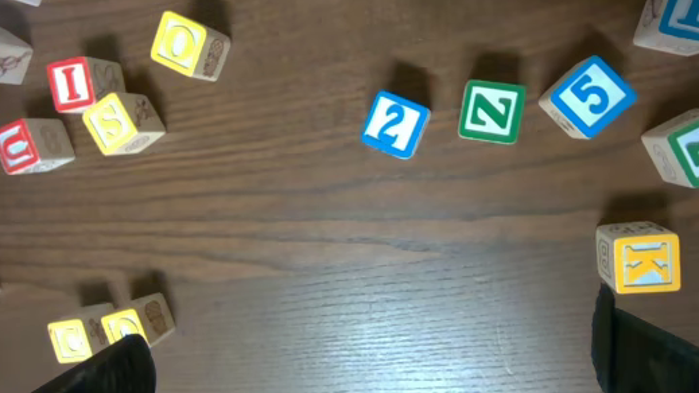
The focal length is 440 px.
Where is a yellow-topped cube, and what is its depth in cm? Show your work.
Position in the image: (124, 121)
Endpoints: (95, 142), (151, 105)
Size in pixels = √((151 - 95)² + (142 - 105)²) = 67 px
Physical size ≈ 4.1 cm
Depth = focal length × physical size / size in pixels = 440 × 4.1 / 67 = 26.9 cm
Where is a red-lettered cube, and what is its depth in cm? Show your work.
Position in the image: (85, 78)
Endpoints: (81, 57), (92, 105)
Size in pixels = √((92 - 81)² + (105 - 57)²) = 49 px
Physical size ≈ 2.9 cm
Depth = focal length × physical size / size in pixels = 440 × 2.9 / 49 = 26.0 cm
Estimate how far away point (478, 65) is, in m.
0.252
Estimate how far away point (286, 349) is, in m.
0.304
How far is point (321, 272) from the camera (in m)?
0.290
